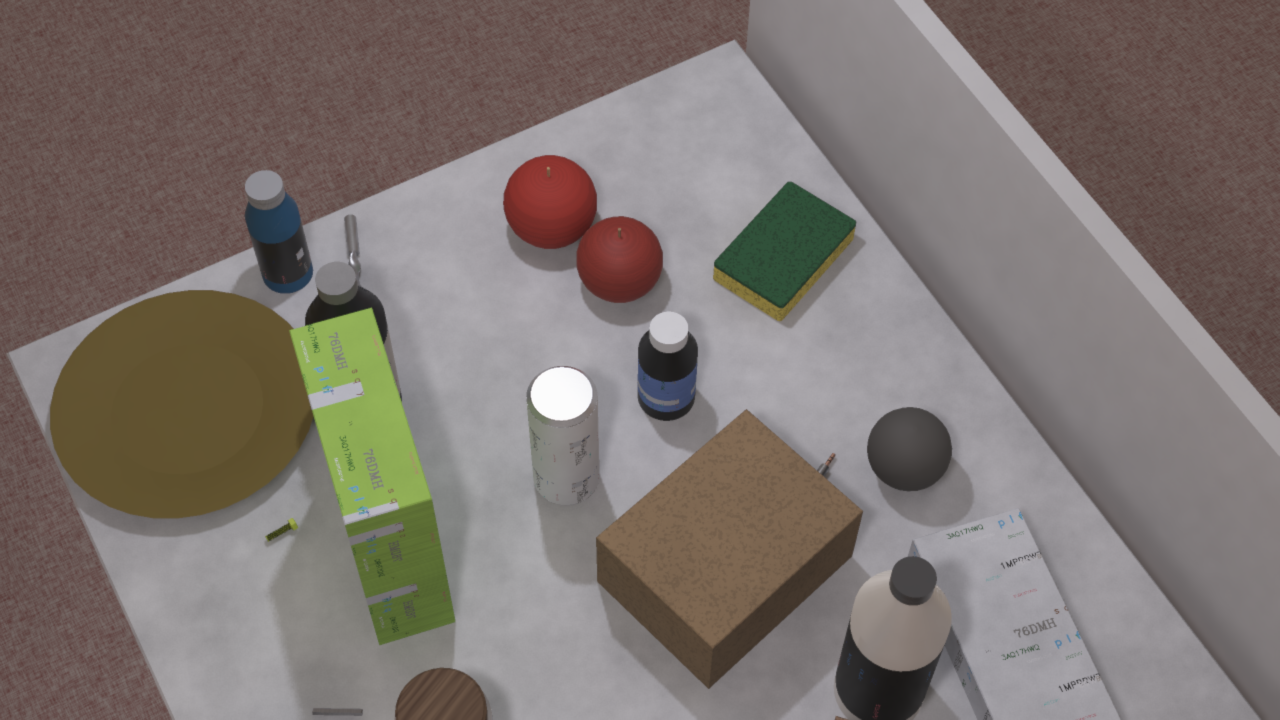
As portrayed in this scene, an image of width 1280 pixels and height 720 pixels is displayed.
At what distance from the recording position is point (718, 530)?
1371 millimetres

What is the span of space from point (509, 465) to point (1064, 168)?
0.49 meters

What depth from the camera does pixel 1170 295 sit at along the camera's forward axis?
4.319 feet

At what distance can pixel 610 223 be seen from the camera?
1536 millimetres

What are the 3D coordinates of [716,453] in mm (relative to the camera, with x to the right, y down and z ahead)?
(58, 71, 1406)

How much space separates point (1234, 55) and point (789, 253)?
5.343 ft

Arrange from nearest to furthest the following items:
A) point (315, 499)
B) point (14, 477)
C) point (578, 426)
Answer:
point (578, 426) < point (315, 499) < point (14, 477)

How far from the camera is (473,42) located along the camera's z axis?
9.597 feet

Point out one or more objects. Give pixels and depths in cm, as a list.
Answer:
- bottle (892, 643): 125.0 cm
- box (375, 474): 125.1 cm

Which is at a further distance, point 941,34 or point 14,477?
point 14,477

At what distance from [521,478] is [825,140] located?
45.1 centimetres

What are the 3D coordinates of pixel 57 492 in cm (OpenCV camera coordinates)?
(-78.9, 17.9, 250.1)

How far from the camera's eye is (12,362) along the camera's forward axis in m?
1.54

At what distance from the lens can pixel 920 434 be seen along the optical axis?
143.1cm

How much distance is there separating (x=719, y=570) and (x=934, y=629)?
0.18m

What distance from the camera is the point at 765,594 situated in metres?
1.34

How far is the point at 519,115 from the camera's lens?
2848mm

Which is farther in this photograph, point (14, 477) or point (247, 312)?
point (14, 477)
